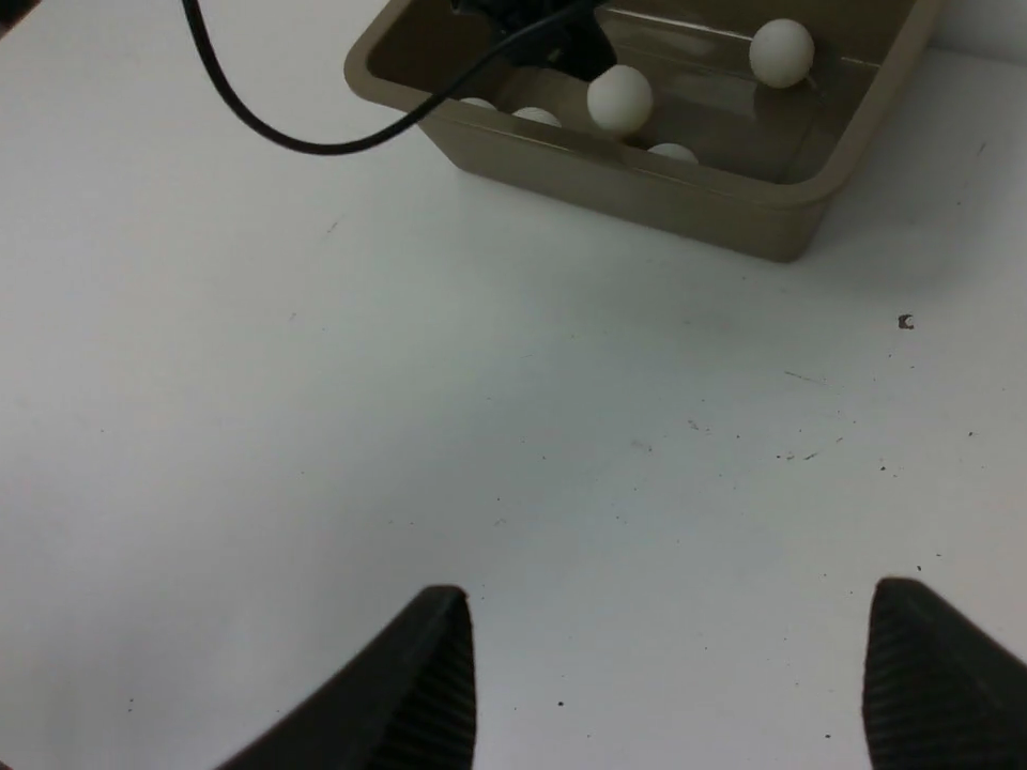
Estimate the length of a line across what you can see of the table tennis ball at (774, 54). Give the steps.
Physical span ~ 3.9 cm
Endpoints: (749, 54), (813, 54)
Apparent span = 813 - 749 = 64 px
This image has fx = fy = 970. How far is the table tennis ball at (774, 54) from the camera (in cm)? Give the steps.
Depth = focal length * physical span / apparent span = 970 * 3.9 / 64 = 59.1 cm
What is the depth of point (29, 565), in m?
0.528
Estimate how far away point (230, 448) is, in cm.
54.6
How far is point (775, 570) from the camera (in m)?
0.461
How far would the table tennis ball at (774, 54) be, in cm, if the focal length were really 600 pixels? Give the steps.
Depth = focal length * physical span / apparent span = 600 * 3.9 / 64 = 36.6 cm
